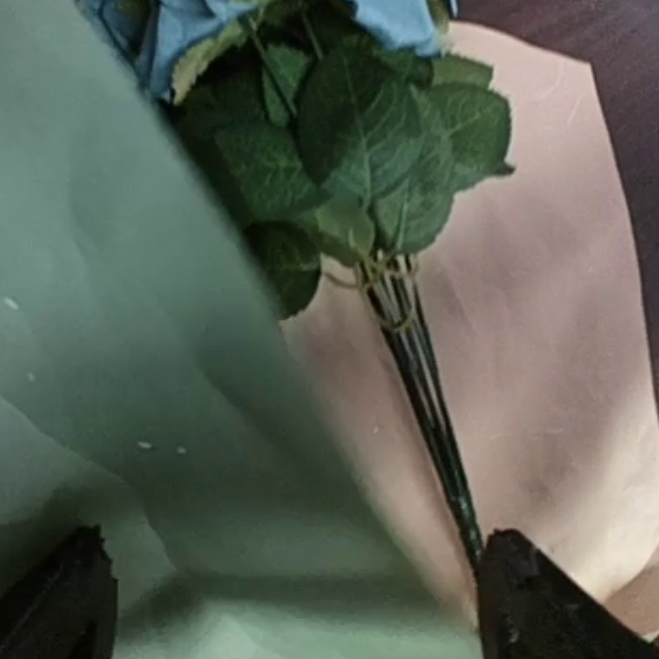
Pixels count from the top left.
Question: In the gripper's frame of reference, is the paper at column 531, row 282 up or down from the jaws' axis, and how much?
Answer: Down 2.9 centimeters

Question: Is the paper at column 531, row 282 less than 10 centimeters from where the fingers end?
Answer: No

